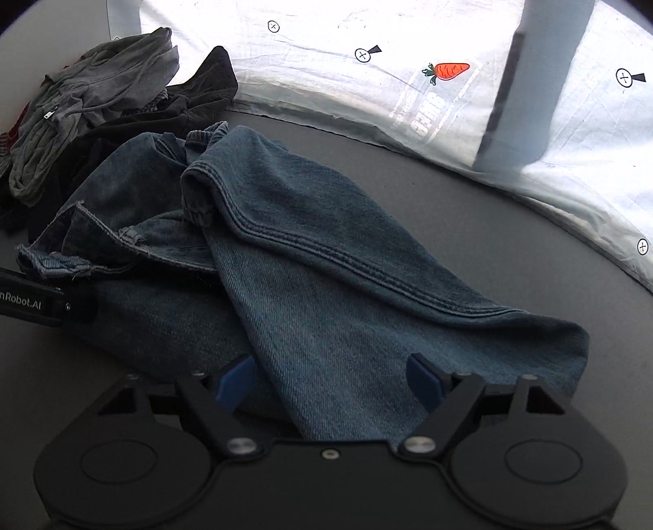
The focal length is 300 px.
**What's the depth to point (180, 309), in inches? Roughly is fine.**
7 inches

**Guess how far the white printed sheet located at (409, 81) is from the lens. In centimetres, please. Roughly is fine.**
38 centimetres

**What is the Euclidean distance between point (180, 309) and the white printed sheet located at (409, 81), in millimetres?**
440 millimetres

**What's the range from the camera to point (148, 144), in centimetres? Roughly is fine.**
24 centimetres

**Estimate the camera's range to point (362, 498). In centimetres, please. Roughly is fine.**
4 centimetres

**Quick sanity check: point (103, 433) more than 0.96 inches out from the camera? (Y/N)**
Y

